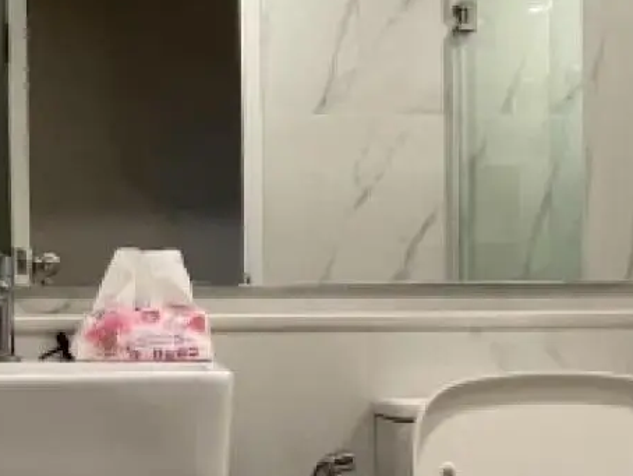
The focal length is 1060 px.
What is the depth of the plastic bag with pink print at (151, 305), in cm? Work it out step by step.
Endpoints: (71, 346), (212, 346)
Real size ≈ 17.5 cm
Apparent size = 212 - 71 = 141 px
Distance from the camera = focal length * real size / apparent size = 1060 * 17.5 / 141 = 131.6 cm
